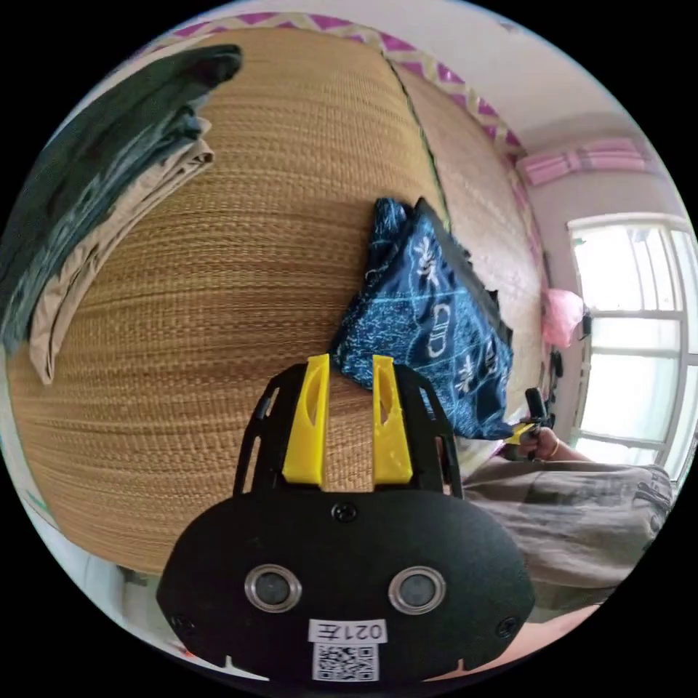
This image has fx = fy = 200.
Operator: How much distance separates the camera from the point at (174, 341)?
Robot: Approx. 15.0 centimeters.
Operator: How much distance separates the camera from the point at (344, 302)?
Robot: Approx. 23.3 centimeters.
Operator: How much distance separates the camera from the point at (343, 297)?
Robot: Approx. 23.2 centimeters.
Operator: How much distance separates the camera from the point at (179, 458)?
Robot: Approx. 14.9 centimeters.
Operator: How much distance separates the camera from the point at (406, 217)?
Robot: Approx. 24.4 centimeters.
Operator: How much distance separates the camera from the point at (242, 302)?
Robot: Approx. 18.1 centimeters.
